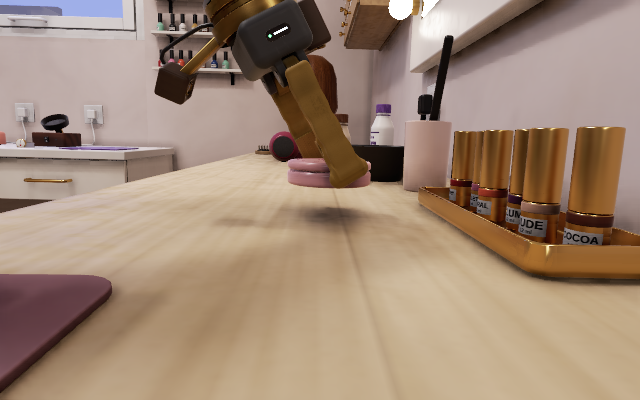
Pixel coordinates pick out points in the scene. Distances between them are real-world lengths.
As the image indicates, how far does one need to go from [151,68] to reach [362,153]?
1.552 m

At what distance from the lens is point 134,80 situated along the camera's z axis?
1847 millimetres

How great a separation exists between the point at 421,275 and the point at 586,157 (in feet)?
0.362

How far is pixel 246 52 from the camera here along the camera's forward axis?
0.957 feet

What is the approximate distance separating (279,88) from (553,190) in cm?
22.7

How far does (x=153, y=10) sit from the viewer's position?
1.803 metres

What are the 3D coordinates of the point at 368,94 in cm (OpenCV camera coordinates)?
(22.0, -48.0, 186.5)

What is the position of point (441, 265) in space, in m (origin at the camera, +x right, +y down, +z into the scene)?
(0.066, 0.036, 0.222)

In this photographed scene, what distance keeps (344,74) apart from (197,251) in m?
1.731

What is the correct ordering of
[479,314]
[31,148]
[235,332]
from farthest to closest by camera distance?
[31,148]
[479,314]
[235,332]

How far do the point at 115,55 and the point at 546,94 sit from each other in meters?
1.884

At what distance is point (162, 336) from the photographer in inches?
5.37

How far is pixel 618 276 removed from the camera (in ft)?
0.671

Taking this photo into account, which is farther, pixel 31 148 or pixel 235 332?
pixel 31 148

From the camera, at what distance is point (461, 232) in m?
0.304

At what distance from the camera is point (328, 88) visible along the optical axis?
149.8 cm

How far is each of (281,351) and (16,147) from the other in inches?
68.74

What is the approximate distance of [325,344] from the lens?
5.28 inches

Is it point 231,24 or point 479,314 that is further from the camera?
point 231,24

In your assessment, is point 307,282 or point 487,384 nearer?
point 487,384

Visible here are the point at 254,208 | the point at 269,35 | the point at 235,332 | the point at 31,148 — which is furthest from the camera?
the point at 31,148

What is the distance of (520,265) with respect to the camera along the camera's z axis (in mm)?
216

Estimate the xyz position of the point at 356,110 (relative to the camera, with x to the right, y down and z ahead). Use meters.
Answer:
(0.167, -0.409, 1.875)
